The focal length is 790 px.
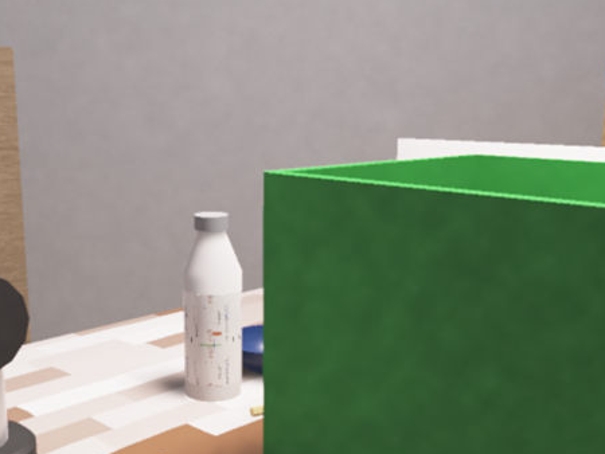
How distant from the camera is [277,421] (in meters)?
0.569

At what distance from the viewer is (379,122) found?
2.952 meters

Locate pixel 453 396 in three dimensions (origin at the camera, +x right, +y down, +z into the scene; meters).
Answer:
(0.087, 0.098, 0.458)

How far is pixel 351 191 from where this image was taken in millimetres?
496

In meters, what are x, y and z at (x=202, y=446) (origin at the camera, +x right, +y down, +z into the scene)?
(-0.079, 0.173, 0.617)

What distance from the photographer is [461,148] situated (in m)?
1.286

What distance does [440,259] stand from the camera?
1.493 feet

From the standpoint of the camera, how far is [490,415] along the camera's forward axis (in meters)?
0.443

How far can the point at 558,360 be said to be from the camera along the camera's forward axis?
41.1cm

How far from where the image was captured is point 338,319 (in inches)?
20.31

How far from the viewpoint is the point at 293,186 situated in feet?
1.743

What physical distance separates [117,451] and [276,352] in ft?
0.515

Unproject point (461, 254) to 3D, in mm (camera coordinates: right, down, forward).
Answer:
(88, 15, 445)
